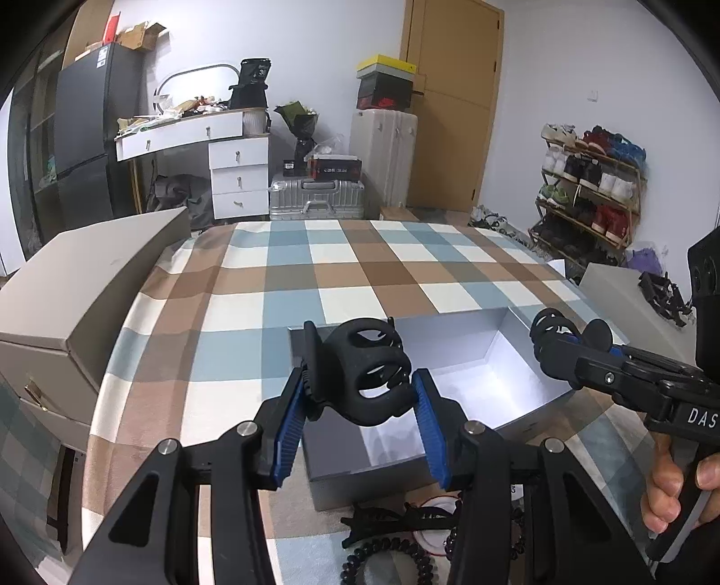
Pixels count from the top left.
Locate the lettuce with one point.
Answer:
I'd need a view that shows the lettuce, and this one doesn't.
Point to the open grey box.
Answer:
<455, 347>
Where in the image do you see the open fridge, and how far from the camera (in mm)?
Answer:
The camera can't see the open fridge from here.
